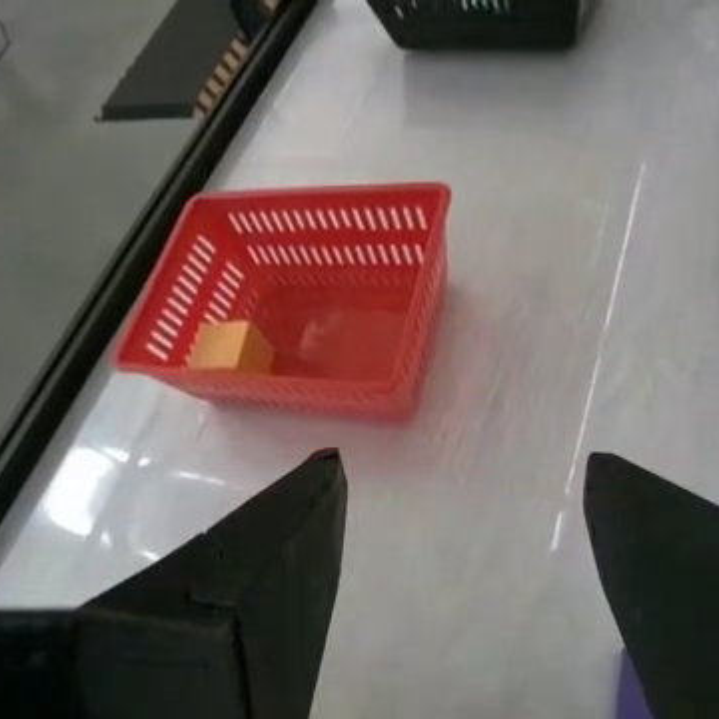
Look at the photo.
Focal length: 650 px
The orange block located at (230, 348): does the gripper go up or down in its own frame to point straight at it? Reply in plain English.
In the gripper frame, pointing straight at the orange block located at (230, 348) requires the gripper to move down.
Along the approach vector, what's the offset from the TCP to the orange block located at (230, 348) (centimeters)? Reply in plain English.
The gripper's remaining advance to be level with the orange block located at (230, 348) is 21.3 cm.
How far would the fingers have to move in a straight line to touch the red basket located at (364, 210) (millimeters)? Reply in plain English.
The gap from the gripper tips to the red basket located at (364, 210) is around 240 mm.
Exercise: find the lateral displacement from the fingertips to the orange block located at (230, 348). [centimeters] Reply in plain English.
The lateral offset of the orange block located at (230, 348) from the gripper fingertips is 10.1 cm to the left.
